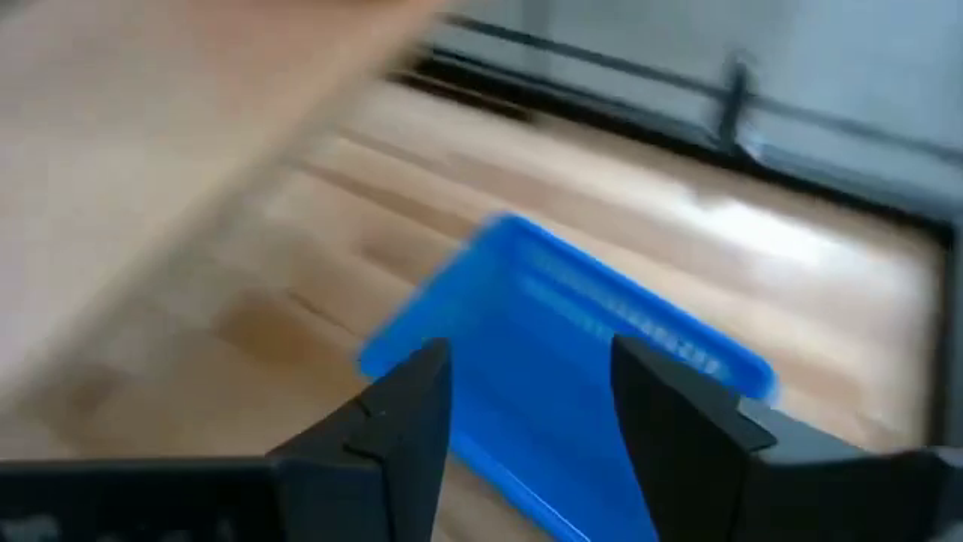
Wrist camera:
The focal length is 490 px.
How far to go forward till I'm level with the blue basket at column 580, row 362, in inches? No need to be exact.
6 inches along the approach axis.
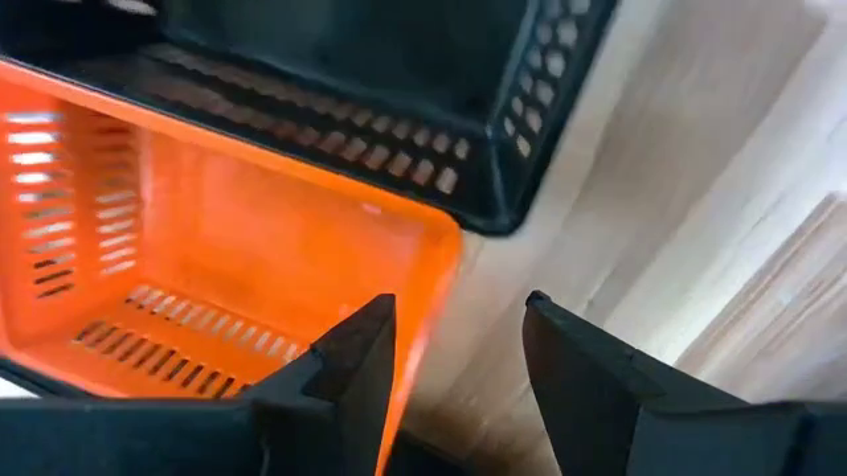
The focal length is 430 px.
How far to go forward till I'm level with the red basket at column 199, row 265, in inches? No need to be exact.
3 inches along the approach axis.
